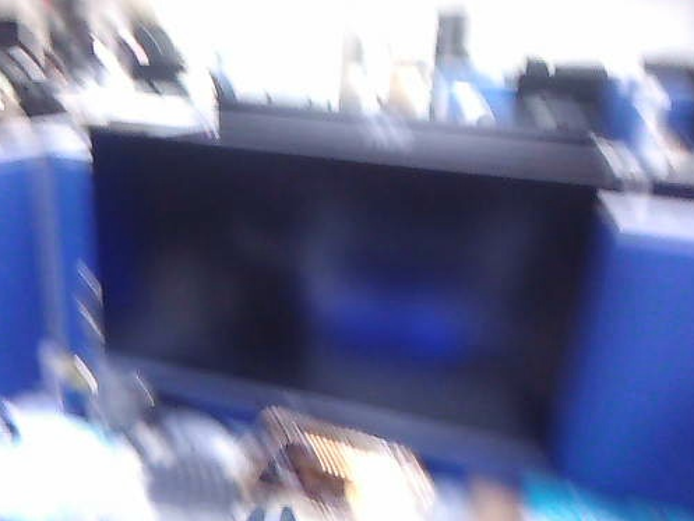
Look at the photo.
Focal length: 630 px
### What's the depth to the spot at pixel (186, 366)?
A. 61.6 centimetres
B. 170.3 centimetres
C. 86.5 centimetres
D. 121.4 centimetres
C.

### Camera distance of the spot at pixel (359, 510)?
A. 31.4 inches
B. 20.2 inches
A.

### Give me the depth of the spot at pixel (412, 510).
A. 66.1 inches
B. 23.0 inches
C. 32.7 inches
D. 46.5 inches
C.

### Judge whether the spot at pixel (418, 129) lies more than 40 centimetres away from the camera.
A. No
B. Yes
B.

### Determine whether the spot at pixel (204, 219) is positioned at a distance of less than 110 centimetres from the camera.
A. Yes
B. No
A.

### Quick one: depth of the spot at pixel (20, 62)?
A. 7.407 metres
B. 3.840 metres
B.

